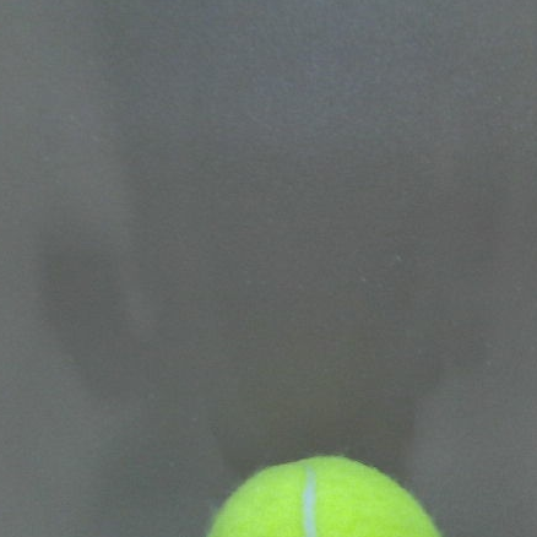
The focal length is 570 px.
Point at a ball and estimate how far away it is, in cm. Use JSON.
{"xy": [324, 505], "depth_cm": 13.6}
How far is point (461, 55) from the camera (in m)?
0.193
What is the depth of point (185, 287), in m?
0.206
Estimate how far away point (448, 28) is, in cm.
19.2
